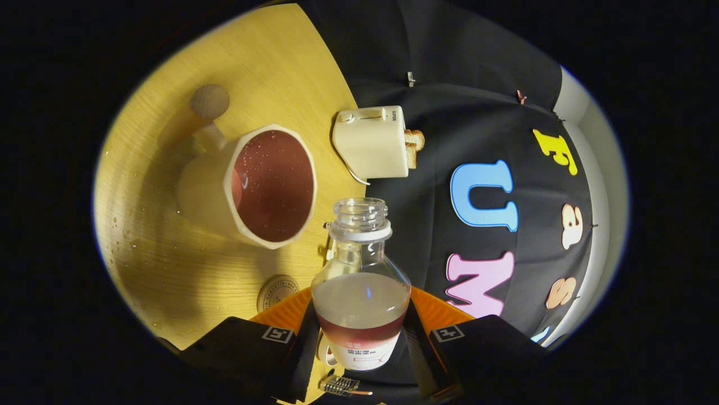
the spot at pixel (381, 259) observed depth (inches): 4
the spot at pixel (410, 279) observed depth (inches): 24
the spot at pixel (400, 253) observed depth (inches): 25
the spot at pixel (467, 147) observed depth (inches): 26
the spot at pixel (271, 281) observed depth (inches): 8
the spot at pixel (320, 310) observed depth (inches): 4
